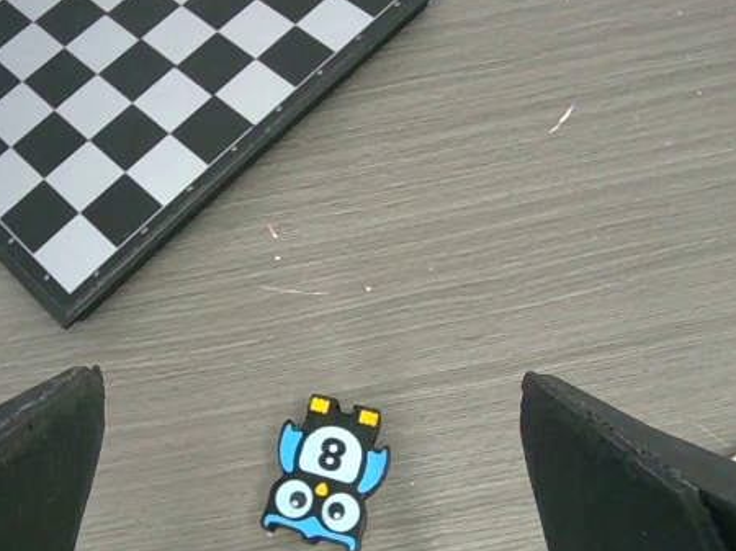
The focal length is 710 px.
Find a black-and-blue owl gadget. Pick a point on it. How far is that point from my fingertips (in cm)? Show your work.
Where the fingertips would meet: at (310, 383), depth ≈ 14.9 cm
Black-and-blue owl gadget: at (326, 474), depth ≈ 33.6 cm
Forward = object depth - fingertip depth = 33.6 - 14.9 = 18.7 cm
Right of the fingertips ≈ 0.5 cm
Down from the fingertips ≈ 6.6 cm
Straight-line distance = sqrt(forward^2 + right^2 + down^2) = sqrt(18.7^2 + 0.5^2 + 6.6^2) = 19.8 cm
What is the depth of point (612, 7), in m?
0.449
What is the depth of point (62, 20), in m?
0.464
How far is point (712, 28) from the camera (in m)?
0.435
